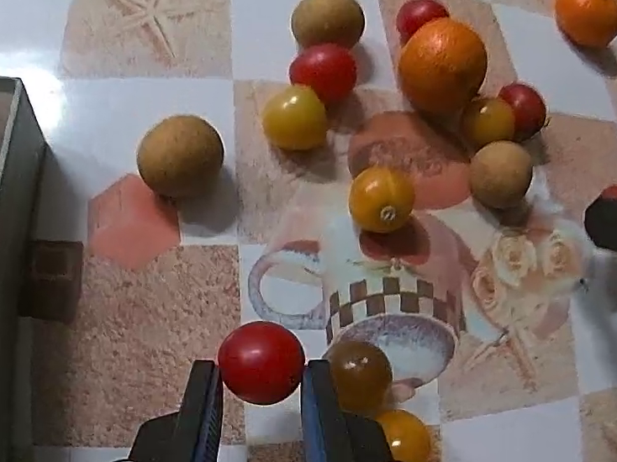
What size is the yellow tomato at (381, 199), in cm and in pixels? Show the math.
Actual span ≈ 2.1 cm
Endpoints: (381, 166), (381, 233)
Span in pixels = 233 - 166 = 67 px
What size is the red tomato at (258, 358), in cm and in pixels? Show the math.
Actual span ≈ 2.0 cm
Endpoints: (231, 332), (292, 392)
Span in pixels = √((292 - 231)² + (392 - 332)²) = 86 px
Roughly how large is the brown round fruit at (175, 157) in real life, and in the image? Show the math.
Actual span ≈ 2.6 cm
Endpoints: (136, 157), (223, 157)
Span in pixels = 223 - 136 = 87 px
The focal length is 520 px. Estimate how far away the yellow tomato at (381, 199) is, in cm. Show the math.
Distance from the camera = focal length · actual span / span in pixels = 520 · 2.1 / 67 = 16.3 cm
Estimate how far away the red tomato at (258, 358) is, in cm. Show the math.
Distance from the camera = focal length · actual span / span in pixels = 520 · 2.0 / 86 = 12.1 cm
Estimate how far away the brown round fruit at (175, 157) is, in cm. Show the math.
Distance from the camera = focal length · actual span / span in pixels = 520 · 2.6 / 87 = 15.5 cm
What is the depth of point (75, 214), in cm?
16.2
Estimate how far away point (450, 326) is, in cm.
17.1
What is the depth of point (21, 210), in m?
0.145
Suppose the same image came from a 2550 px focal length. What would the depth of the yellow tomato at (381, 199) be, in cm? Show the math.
Distance from the camera = focal length · actual span / span in pixels = 2550 · 2.1 / 67 = 79.9 cm
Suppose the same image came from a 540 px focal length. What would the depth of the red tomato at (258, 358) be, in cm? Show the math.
Distance from the camera = focal length · actual span / span in pixels = 540 · 2.0 / 86 = 12.6 cm
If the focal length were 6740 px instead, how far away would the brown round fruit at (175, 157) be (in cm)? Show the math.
Distance from the camera = focal length · actual span / span in pixels = 6740 · 2.6 / 87 = 201.4 cm
